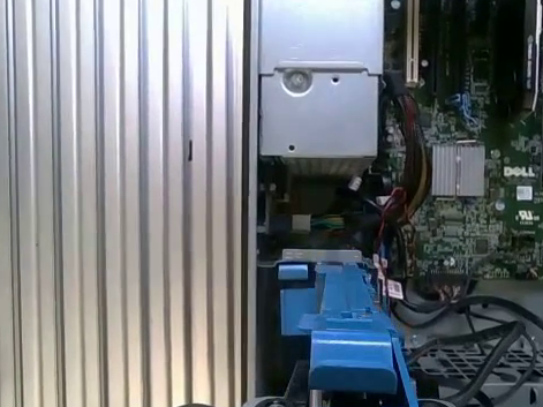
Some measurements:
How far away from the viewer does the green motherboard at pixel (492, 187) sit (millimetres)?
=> Approximately 377 mm.
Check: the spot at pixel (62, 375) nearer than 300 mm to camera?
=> No.
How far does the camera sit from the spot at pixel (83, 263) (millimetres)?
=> The camera is 414 mm from the spot at pixel (83, 263).
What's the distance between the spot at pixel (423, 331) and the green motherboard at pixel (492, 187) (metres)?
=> 0.14 m or so.
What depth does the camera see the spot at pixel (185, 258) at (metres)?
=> I'd say 0.41 m.
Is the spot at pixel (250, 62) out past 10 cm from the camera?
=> Yes.
